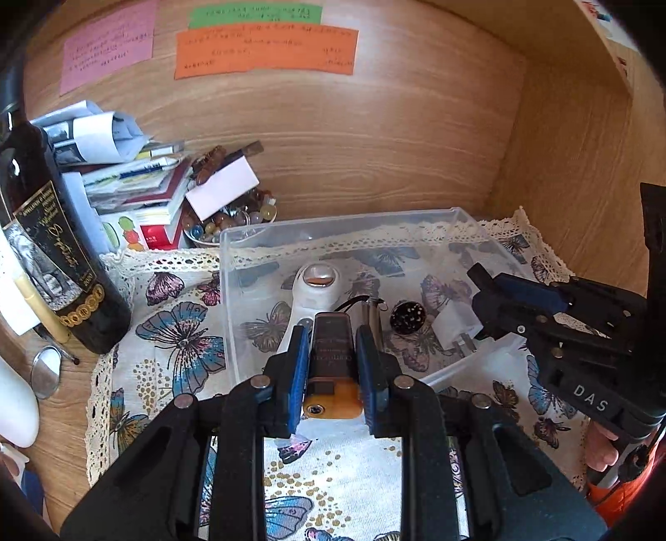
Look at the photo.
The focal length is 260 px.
From where this photo was taken, how far away is the butterfly cloth at pixel <175, 353> in cm? Round it. Reply in plain English. It's about 17 centimeters away.
What is the distance between the camera and the white plug at pixel <453, 324> in cm? Round it. Reply in plain English. About 20 centimeters.
Estimate the distance from the camera to the spot at pixel <284, 135>. [cm] Round it. Reply in plain English. I'd estimate 28 centimeters.
